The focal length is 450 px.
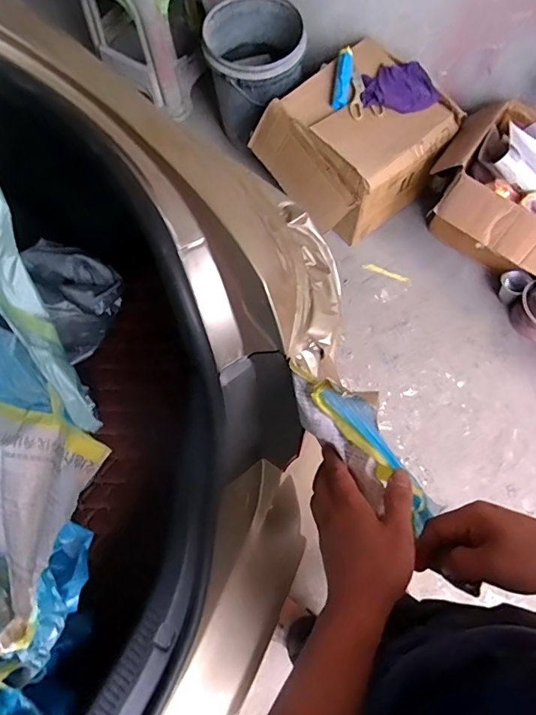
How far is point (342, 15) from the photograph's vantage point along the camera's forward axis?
149.0 centimetres

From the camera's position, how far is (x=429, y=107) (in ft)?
4.47

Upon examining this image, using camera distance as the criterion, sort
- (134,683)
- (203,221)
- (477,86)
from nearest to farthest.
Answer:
(203,221) → (134,683) → (477,86)

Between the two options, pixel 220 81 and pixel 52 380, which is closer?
pixel 52 380

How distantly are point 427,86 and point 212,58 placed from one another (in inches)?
26.43

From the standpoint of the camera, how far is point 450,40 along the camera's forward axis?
1.32 m

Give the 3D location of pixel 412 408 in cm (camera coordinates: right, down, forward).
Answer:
(44.2, 15.7, 139.1)

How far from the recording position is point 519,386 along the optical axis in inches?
56.03

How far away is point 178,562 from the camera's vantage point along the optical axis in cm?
55.7

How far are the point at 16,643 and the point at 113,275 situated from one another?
0.59m

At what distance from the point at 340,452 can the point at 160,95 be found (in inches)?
66.54

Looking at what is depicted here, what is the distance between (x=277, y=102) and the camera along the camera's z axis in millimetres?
1363

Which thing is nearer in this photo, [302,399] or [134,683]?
[302,399]

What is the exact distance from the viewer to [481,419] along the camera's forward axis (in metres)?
1.40

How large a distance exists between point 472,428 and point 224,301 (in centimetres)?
122.2

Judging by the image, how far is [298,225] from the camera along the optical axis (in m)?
0.47

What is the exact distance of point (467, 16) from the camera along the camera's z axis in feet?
4.11

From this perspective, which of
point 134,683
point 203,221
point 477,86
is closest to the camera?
point 203,221

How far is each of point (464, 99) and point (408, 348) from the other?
0.81m

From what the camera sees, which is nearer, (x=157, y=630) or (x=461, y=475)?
(x=157, y=630)

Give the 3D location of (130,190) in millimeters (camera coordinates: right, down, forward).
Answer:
(-113, -137, 372)

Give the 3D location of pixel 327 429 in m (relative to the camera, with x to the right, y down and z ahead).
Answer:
(0.056, 0.067, 0.424)

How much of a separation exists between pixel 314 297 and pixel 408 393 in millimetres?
1061
